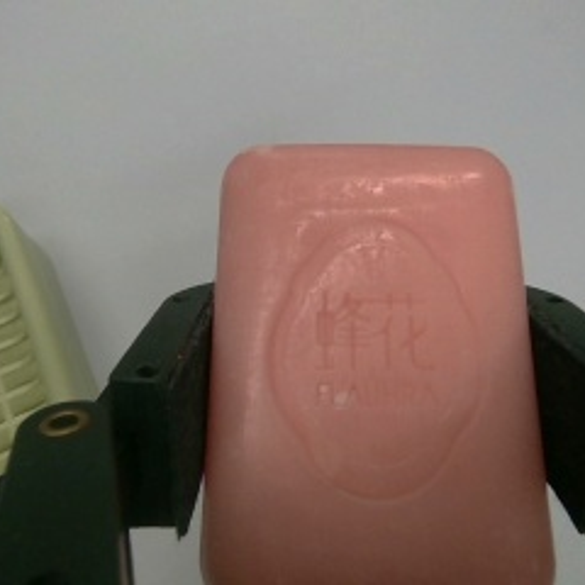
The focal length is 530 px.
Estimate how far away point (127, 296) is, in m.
0.22
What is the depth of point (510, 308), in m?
0.08
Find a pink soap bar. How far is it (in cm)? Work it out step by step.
Location: (374, 474)
Opposite edges: (213, 365), (530, 365)
Size in pixels = 530 - 213 = 317 px
True size: about 4.8 cm
Depth = focal length * true size / size in pixels = 530 * 4.8 / 317 = 8.0 cm
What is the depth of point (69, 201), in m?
0.23
